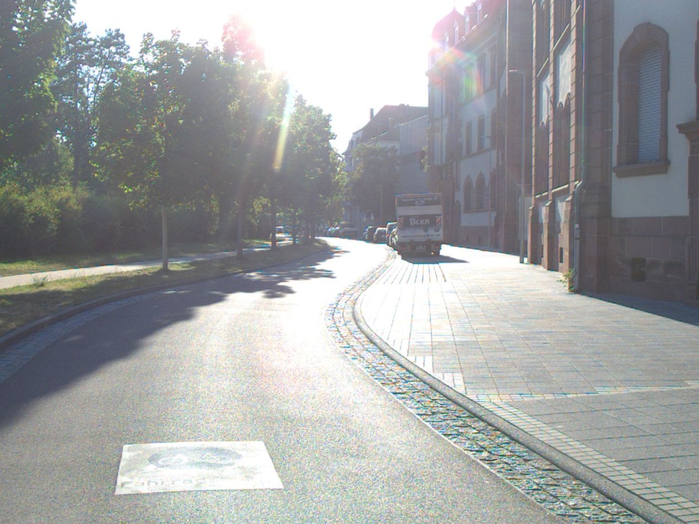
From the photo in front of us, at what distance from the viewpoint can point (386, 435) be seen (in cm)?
682

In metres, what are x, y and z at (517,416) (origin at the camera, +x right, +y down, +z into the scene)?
(1.38, 1.21, 7.73)

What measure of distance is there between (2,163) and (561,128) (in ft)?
61.1

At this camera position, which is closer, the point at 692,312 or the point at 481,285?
the point at 692,312

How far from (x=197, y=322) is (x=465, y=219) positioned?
202 ft

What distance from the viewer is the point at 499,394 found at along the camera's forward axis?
8611 millimetres

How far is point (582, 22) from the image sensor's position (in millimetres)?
20020

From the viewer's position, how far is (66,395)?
8.18m

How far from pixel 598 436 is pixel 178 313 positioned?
966cm

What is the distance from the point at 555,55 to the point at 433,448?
25542 mm

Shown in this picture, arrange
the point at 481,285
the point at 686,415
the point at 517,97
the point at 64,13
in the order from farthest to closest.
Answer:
the point at 517,97, the point at 481,285, the point at 64,13, the point at 686,415

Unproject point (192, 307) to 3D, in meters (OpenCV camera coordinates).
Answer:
(-2.79, 0.77, 16.41)

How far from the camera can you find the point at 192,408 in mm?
7646

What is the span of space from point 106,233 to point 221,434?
109ft

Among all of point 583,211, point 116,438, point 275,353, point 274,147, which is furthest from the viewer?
point 274,147

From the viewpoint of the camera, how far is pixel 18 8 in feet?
51.7

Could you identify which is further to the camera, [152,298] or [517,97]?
[517,97]

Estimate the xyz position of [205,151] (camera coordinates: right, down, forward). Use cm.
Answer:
(-416, -306, 2649)

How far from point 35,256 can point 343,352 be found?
22.5 meters

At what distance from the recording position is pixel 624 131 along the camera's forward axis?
18775 mm

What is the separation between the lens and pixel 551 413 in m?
7.74

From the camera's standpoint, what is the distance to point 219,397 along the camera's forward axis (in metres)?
8.11

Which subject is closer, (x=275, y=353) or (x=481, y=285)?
(x=275, y=353)
